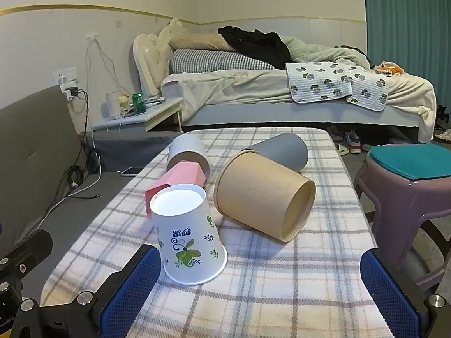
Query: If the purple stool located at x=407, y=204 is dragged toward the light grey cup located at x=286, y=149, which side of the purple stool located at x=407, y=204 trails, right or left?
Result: right
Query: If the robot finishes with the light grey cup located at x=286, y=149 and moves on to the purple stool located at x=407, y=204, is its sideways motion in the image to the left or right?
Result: right
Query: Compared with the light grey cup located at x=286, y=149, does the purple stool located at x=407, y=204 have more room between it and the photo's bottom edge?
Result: no
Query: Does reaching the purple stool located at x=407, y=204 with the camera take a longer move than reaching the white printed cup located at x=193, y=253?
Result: yes
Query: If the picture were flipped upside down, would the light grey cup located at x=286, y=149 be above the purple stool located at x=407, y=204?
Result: no
